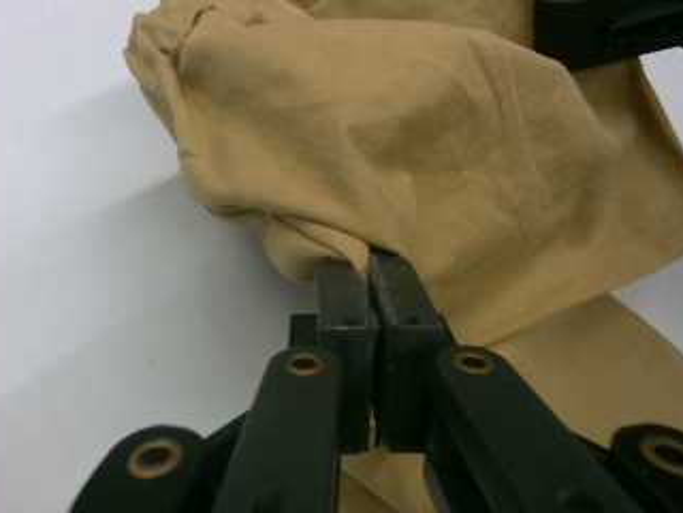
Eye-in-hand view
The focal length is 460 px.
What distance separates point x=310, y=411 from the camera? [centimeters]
5.9 cm.
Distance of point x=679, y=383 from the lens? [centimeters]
Roughly 22.0 cm.
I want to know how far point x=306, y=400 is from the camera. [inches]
I'd say 2.4 in.
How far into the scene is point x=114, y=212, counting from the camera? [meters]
Its depth is about 0.201 m.
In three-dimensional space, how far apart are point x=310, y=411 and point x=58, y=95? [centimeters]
The distance is about 24.2 cm.
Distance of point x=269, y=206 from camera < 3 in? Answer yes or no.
no
